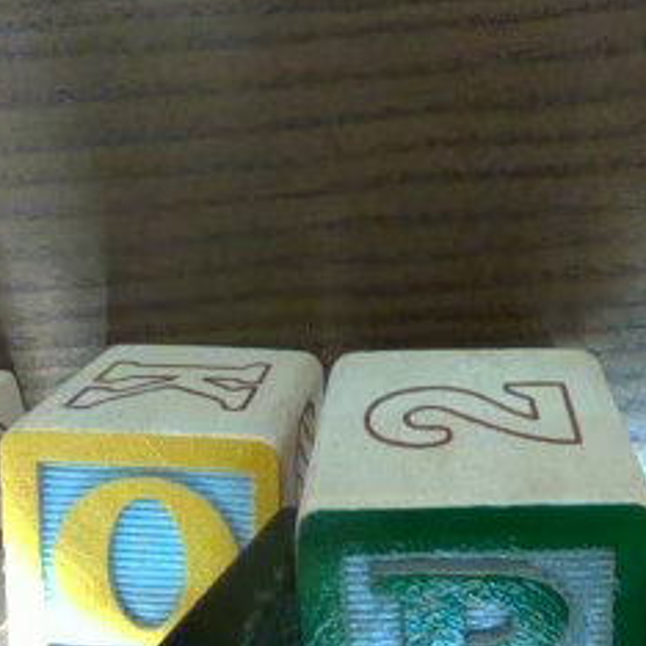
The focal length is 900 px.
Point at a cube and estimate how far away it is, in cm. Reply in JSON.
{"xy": [155, 454], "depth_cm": 9.4}
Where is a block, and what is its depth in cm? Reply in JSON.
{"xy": [473, 506], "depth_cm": 7.3}
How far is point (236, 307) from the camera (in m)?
0.121
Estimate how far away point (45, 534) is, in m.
0.095
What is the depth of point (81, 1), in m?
0.113
